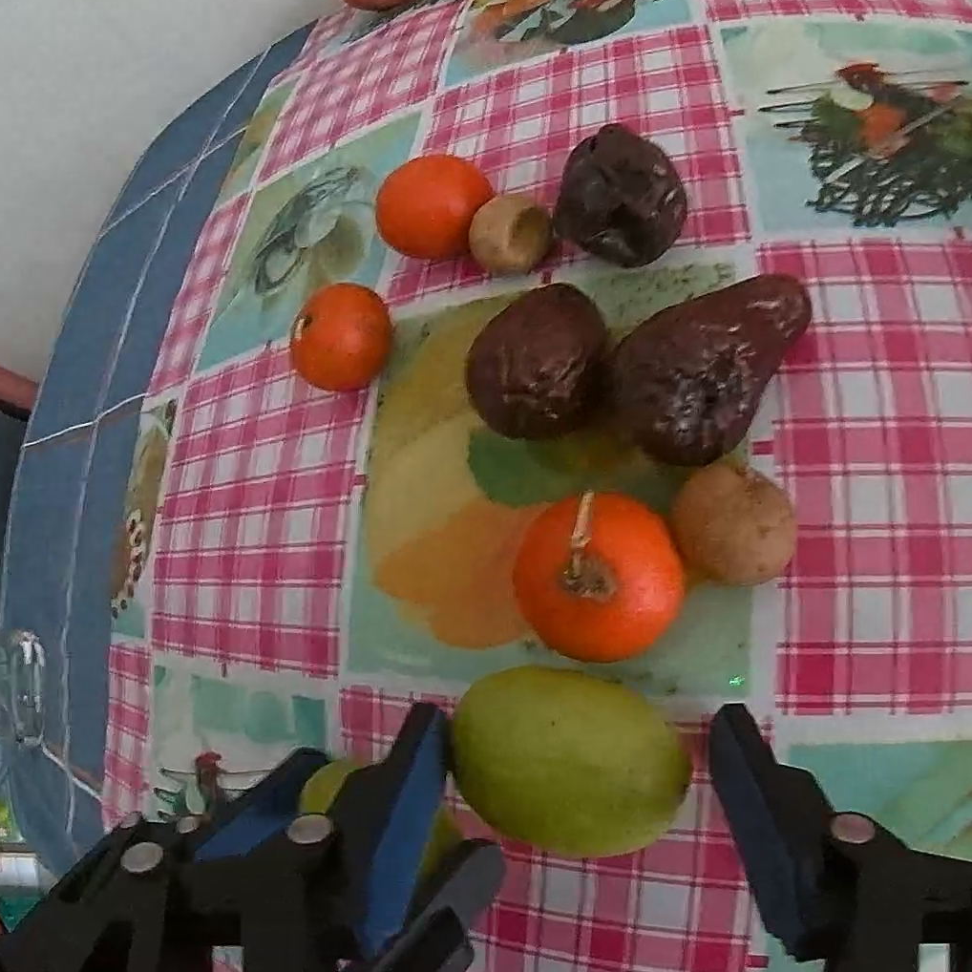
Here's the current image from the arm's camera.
> The location of the small brown fruit located at (732,519): how do I move the dark wrinkled avocado located at (690,373) there, using the camera's left/right, up/down and forward/back? (Unit: mm) Roughly is fine. Use signs: + is right and up and forward.
(7, -30, -1)
> Can you tell me if the small brown fruit located at (732,519) is narrow enough for a gripper that opens to 13 millimeters? True or false?
false
